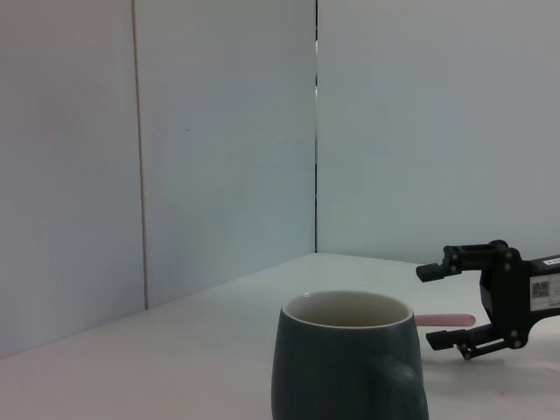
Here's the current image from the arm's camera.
What's the camera's distance to pixel (121, 210)? Round it. Say it as you would aloud. Twenty-three inches.
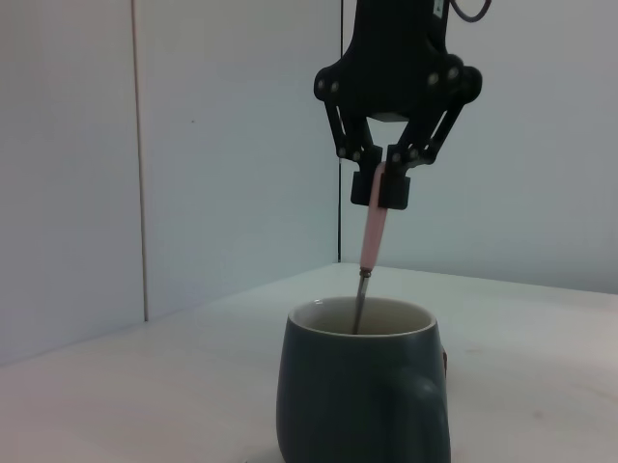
What's the camera's distance to pixel (294, 225)? Round it. Say it as you would aloud. Thirty-three inches.
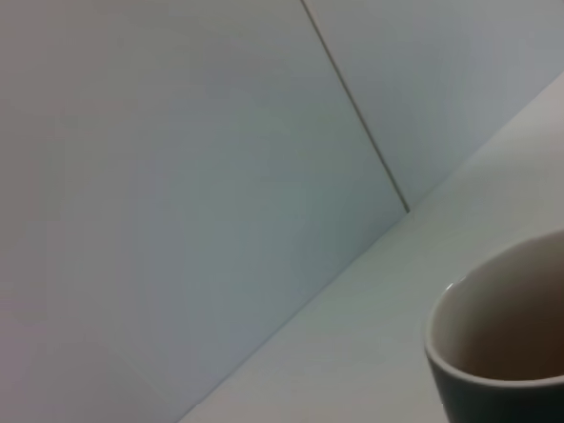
What's the camera's distance to pixel (19, 110)? Round it. Say it as you would aloud. Fifteen inches.
